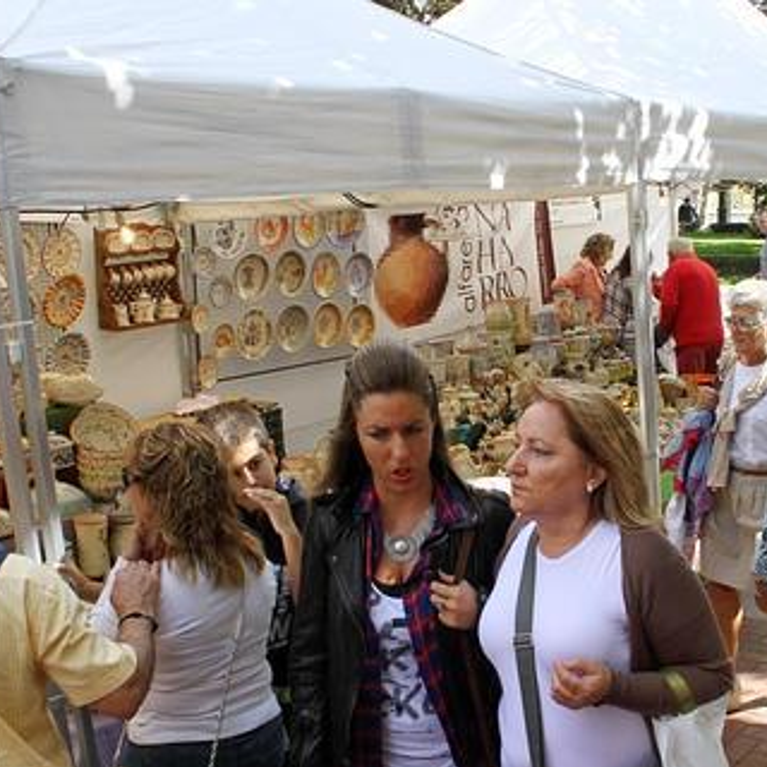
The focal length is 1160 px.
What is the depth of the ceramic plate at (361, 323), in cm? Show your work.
Opposite edges: (361, 304), (361, 346)
Actual size ≈ 30.5 cm
Apparent size = 346 - 304 = 42 px
Depth = focal length · actual size / apparent size = 1160 · 30.5 / 42 = 842.4 cm
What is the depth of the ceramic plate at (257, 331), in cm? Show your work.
Opposite edges: (254, 309), (254, 359)
Actual size ≈ 32.3 cm
Apparent size = 359 - 309 = 50 px
Depth = focal length · actual size / apparent size = 1160 · 32.3 / 50 = 749.4 cm
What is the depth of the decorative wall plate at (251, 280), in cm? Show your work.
Opposite edges: (251, 253), (251, 301)
Actual size ≈ 30.7 cm
Apparent size = 301 - 253 = 48 px
Depth = focal length · actual size / apparent size = 1160 · 30.7 / 48 = 741.9 cm
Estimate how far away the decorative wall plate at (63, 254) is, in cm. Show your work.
Opposite edges: (59, 226), (59, 277)
Actual size ≈ 27.4 cm
Apparent size = 277 - 226 = 51 px
Depth = focal length · actual size / apparent size = 1160 · 27.4 / 51 = 623.2 cm
